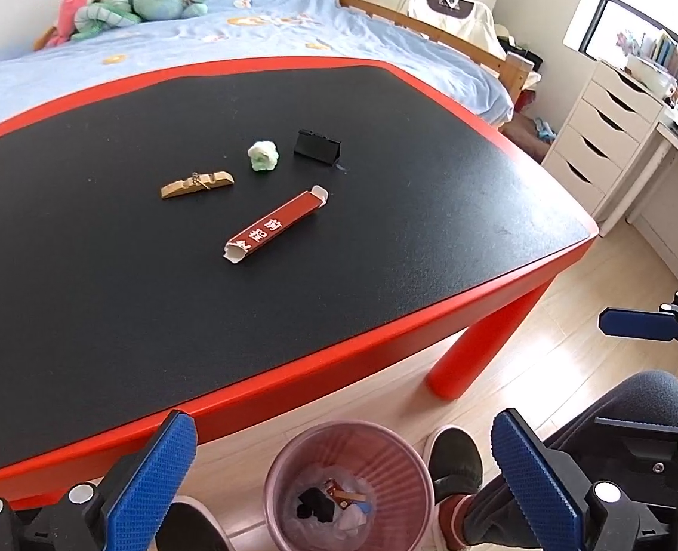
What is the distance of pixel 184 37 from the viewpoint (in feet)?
2.670

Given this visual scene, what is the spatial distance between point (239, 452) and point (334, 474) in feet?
0.556

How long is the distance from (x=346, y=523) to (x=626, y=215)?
80.88 inches

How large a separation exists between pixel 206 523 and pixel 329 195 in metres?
0.516

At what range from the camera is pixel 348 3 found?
1343 mm

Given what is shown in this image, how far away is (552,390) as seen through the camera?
77.0cm

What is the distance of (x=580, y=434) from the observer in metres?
0.235

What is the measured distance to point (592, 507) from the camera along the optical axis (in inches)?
2.18

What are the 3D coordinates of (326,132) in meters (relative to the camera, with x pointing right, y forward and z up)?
(-0.013, 0.371, 0.153)

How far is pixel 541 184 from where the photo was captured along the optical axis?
405 millimetres

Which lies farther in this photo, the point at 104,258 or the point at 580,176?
the point at 580,176

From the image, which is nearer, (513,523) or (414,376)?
(513,523)

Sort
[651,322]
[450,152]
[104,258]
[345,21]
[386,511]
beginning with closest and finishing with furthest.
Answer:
[651,322] → [104,258] → [450,152] → [386,511] → [345,21]

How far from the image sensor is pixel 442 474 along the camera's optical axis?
550 millimetres

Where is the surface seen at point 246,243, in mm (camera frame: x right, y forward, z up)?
(-58, 226, 21)

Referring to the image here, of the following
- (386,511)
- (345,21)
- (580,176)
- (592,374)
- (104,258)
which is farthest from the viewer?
(580,176)

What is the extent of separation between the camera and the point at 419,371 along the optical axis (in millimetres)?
741

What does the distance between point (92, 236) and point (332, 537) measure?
0.538 m

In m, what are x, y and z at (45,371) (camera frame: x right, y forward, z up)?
(-0.171, 0.157, -0.049)

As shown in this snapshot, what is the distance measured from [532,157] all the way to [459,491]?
5.405 ft

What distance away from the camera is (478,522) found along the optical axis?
0.358 metres

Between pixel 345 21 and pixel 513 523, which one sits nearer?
pixel 513 523

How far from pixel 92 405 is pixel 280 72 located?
1.639 ft
